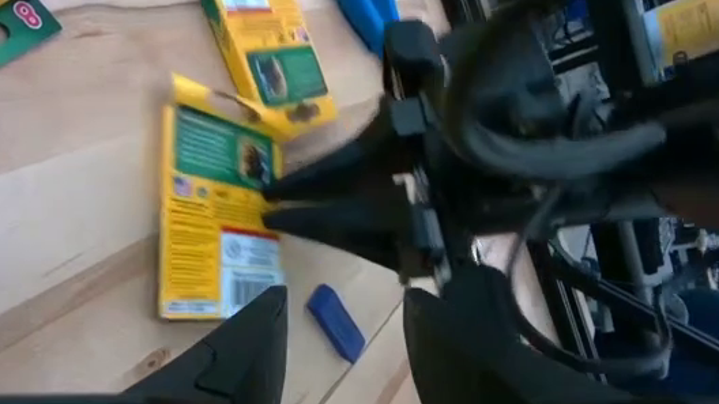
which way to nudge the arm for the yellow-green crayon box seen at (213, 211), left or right I'm going with left.
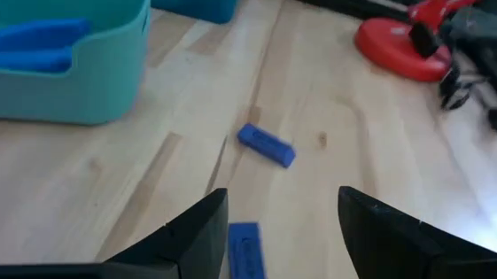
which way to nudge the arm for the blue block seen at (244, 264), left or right I'm going with left.
